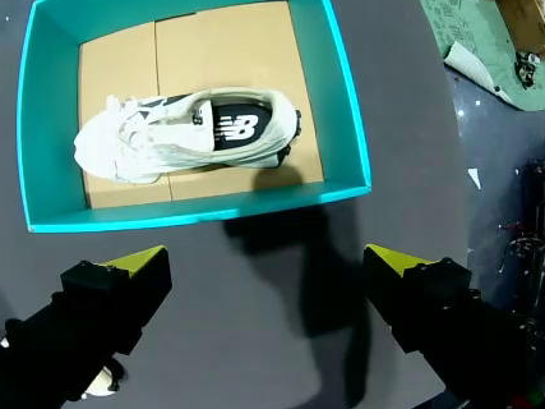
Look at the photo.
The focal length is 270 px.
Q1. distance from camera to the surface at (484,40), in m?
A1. 1.147 metres.

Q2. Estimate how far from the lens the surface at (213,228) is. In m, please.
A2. 0.368 metres.

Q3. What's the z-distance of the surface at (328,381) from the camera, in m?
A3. 0.422 metres.

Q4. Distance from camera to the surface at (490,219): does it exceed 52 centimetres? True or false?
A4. True.

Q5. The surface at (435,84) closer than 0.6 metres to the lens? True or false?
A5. True.

